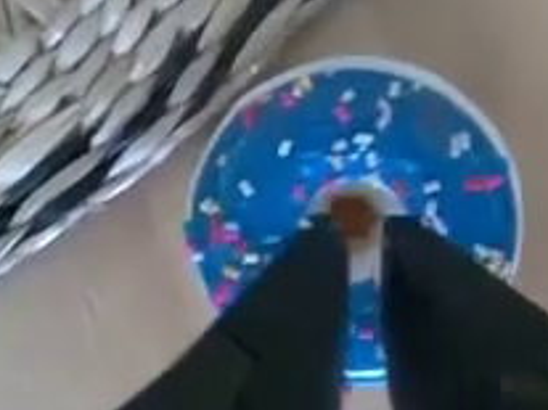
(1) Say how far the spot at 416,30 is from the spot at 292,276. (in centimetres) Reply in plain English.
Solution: The distance of the spot at 416,30 from the spot at 292,276 is about 6.0 cm.
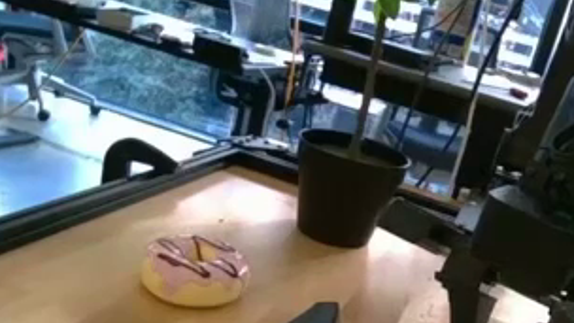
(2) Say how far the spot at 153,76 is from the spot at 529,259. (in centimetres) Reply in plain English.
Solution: The distance of the spot at 153,76 from the spot at 529,259 is about 343.7 cm.
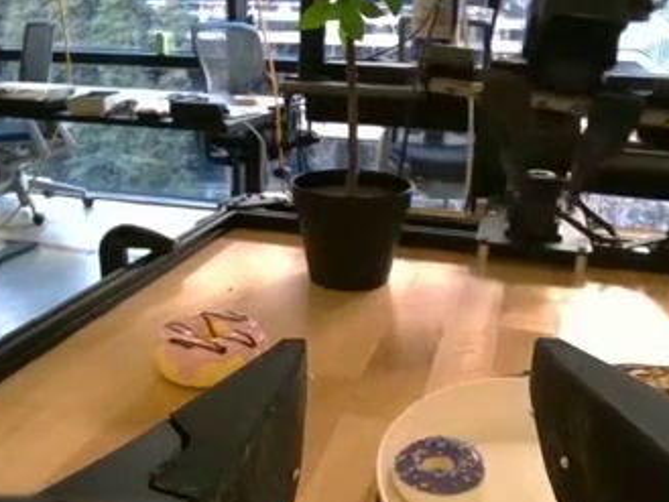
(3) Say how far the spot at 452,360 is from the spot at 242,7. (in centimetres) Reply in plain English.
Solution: The distance of the spot at 452,360 from the spot at 242,7 is about 299.6 cm.
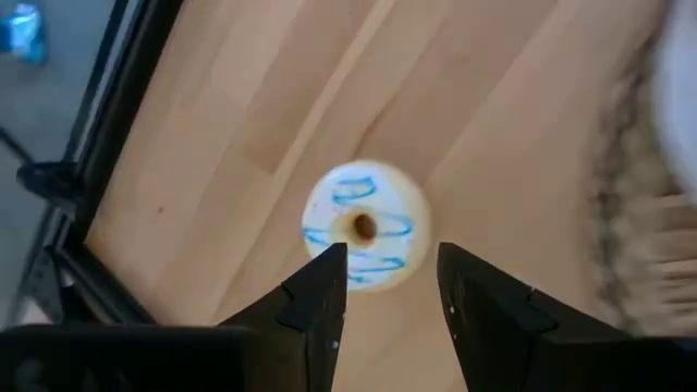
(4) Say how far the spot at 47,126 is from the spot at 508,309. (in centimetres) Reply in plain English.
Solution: The distance of the spot at 47,126 from the spot at 508,309 is about 36.3 cm.
